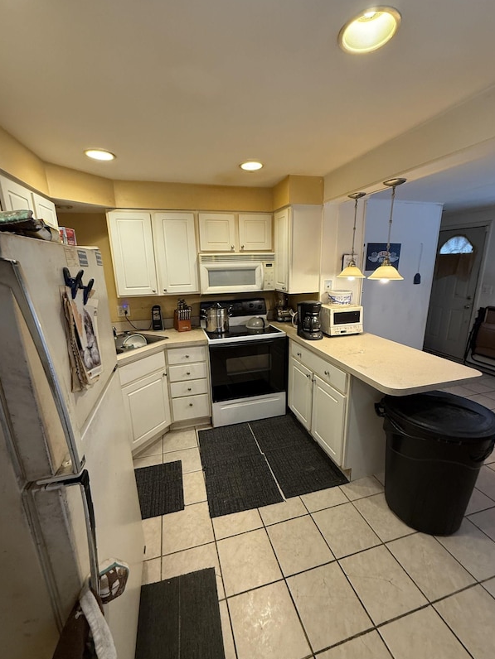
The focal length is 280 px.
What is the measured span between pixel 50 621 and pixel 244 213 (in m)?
3.04

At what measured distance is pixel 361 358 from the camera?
1.99 m

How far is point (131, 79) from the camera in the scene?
122 cm

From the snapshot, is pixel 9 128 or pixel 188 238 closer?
pixel 9 128

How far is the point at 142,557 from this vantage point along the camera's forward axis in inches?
55.0

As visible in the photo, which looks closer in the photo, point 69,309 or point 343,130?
point 69,309

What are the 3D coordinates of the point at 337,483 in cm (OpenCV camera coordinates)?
(67, 115, 204)

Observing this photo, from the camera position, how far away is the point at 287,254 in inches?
108

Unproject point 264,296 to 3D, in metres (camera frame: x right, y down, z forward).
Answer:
(0.20, -0.40, 3.41)

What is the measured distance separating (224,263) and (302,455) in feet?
6.40

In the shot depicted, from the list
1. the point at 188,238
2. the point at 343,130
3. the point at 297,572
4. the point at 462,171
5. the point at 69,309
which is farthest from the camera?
the point at 188,238

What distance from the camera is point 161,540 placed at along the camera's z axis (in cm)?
166

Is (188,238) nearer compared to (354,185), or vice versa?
(354,185)

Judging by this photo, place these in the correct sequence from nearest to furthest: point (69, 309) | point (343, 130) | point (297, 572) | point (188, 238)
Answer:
1. point (69, 309)
2. point (297, 572)
3. point (343, 130)
4. point (188, 238)

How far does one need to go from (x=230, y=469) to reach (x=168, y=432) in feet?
2.81

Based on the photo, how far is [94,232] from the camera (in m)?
2.83

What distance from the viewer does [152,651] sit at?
117cm

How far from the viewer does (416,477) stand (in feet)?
5.25

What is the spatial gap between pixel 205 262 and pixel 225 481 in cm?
199

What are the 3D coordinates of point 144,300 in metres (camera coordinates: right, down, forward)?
(-1.14, -0.32, 3.07)

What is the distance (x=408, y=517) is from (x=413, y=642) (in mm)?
619

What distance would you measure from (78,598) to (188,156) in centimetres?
241

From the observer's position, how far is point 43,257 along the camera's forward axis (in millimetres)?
666
